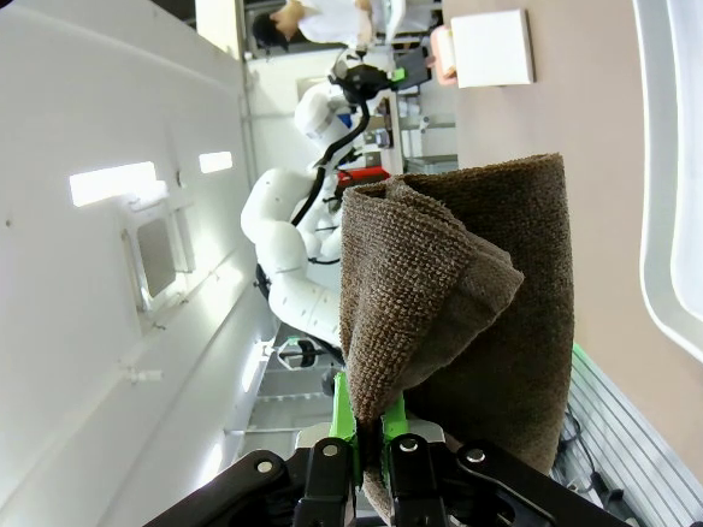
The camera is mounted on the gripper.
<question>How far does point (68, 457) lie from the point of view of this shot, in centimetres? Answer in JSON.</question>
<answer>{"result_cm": 170.3}</answer>
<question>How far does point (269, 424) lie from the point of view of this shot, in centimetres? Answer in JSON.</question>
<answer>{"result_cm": 428.4}</answer>
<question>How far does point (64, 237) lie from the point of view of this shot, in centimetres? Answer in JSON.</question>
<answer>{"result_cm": 202.5}</answer>
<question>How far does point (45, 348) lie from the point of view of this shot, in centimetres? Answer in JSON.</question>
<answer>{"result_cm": 174.5}</answer>
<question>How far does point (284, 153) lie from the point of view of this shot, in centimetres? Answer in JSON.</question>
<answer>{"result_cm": 541.6}</answer>
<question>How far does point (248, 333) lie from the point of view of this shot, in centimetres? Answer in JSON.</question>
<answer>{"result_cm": 486.6}</answer>
